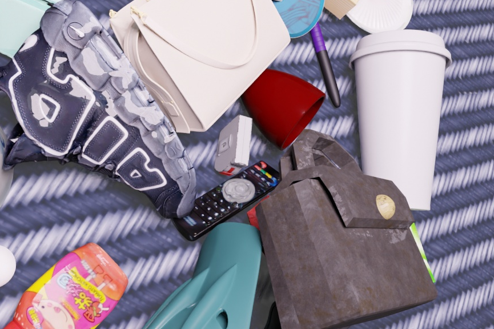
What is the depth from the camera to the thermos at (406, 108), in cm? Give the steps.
Edges: (435, 34), (411, 209)
Actual span parallel to the image plane ≈ 23.5 cm
Apparent span = √((435 - 411)² + (209 - 34)²) = 177 px
Focal length ≈ 520 px
Depth = focal length · actual span / apparent span = 520 · 23.5 / 177 = 69.0 cm
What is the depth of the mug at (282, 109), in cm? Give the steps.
Edges: (309, 82), (264, 136)
Actual span parallel to the image plane ≈ 8.7 cm
Apparent span = √((309 - 264)² + (136 - 82)²) = 70 px
Depth = focal length · actual span / apparent span = 520 · 8.7 / 70 = 64.6 cm
